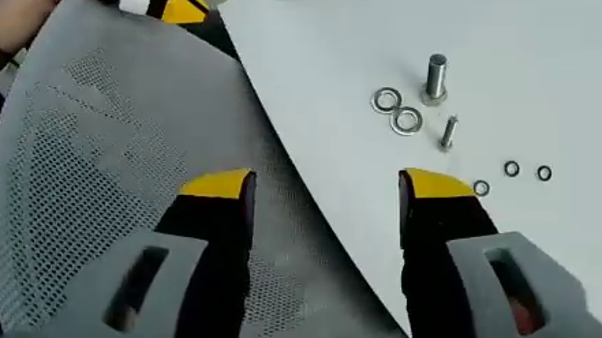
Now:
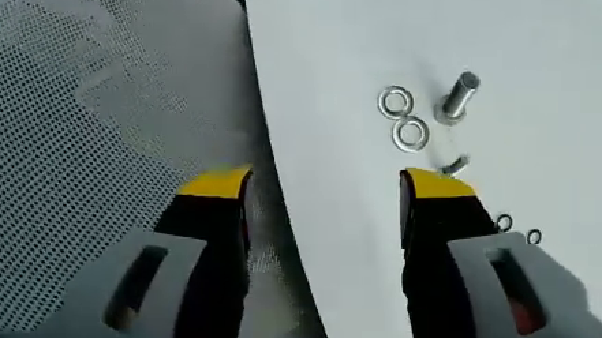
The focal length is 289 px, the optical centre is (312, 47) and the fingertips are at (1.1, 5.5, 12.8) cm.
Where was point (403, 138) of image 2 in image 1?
[401, 126]
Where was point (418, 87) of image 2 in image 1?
[402, 84]
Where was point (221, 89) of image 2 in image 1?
[238, 130]
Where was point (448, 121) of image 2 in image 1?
[434, 102]
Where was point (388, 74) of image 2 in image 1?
[374, 80]
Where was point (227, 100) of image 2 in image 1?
[243, 143]
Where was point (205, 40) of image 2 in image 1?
[213, 92]
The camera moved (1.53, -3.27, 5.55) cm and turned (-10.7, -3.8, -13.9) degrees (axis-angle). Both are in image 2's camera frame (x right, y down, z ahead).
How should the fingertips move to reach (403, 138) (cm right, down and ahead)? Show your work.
Match in image 1: (401, 126)
Lens distortion: small
Corrected for the turn = (401, 126) rotated by (10.7, 3.8, 13.9) degrees = (403, 92)
Disparity in y = 92 − 138 = -46 px
Pixels from centre = 92 − 47 = 45 px
Depth = (focal length × move down − pixels from centre × move ahead) ÷ disparity = (289 × (-3.27) − 45 × 5.55) ÷ (-46) = (-945.03 − 249.75) ÷ (-46) = -1194.78 ÷ (-46) = 26.0 cm
Right of the camera ≈ 8.8 cm
Down from the camera ≈ 8.9 cm
From the fingertips = (right, down, depth) − fingertips = (8.8, 8.9, 26.0) − (1.1, 5.5, 12.8) = (7.7, 3.4, 13.2) cm
Between the fingers? no
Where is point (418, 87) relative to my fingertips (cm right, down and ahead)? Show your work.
Match in image 1: (402, 84)
Lens distortion: small
Corrected for the turn = (402, 84) rotated by (10.7, 3.8, 13.9) degrees = (417, 54)
Disparity in y = 54 − 87 = -33 px
Pixels from centre = 54 − 47 = 7 px
Depth = (focal length × move down − pixels from centre × move ahead) ÷ disparity = (289 × (-3.27) − 7 × 5.55) ÷ (-33) = (-945.03 − 38.85) ÷ (-33) = -983.88 ÷ (-33) = 29.8 cm
Right of the camera ≈ 11.5 cm
Down from the camera ≈ 4.5 cm
From the fingertips = (right, down, depth) − fingertips = (11.5, 4.5, 29.8) − (1.1, 5.5, 12.8) = (10.4, -1.0, 17.0) cm
Between the fingers? no
